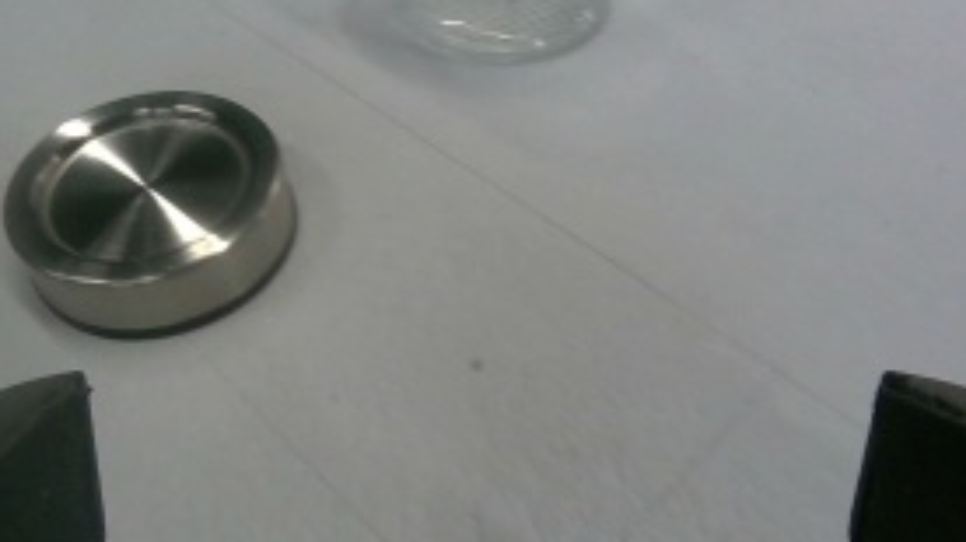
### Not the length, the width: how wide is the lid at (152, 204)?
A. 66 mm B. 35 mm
A

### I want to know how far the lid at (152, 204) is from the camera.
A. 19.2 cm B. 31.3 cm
A

